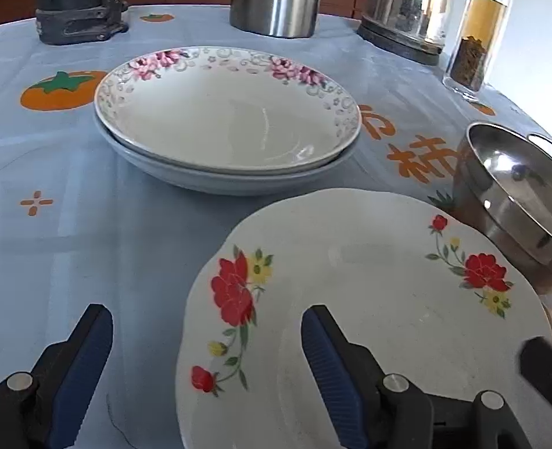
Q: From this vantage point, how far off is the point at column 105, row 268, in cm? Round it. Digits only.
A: 15
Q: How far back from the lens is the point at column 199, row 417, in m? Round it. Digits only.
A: 0.09
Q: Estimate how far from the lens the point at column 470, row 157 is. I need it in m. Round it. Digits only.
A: 0.18
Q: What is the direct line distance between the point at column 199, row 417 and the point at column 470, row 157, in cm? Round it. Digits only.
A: 18
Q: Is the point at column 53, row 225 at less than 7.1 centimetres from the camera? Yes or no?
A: no
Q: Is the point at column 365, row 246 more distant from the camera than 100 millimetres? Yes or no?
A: yes
